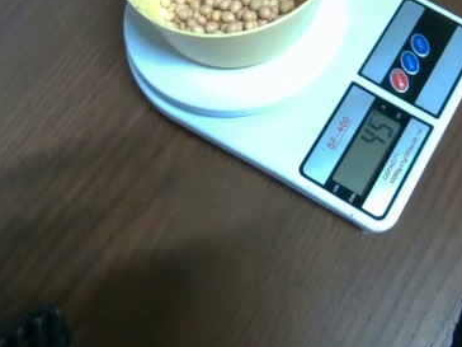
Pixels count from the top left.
Prompt: What's the depth of the display in this frame (cm)? Number only.
Response: 24.3

Prompt: What's the depth of the scale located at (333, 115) in this frame (cm)? Number only.
Response: 24.7

Prompt: What's the depth of the pale yellow bowl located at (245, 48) in this frame (cm)? Number only.
Response: 21.4

Prompt: If the end effector should aim straight at the scale, what in-plane move is needed (cm)?
Response: right 4.2 / up 0.1

Prompt: The display: left or right of the hand?
Response: right

Prompt: In the hand cam, gripper up or down to aim squarely at the pale yellow bowl?
Response: up

Prompt: sideways move needed to align with the pale yellow bowl (cm)?
Response: left 0.9

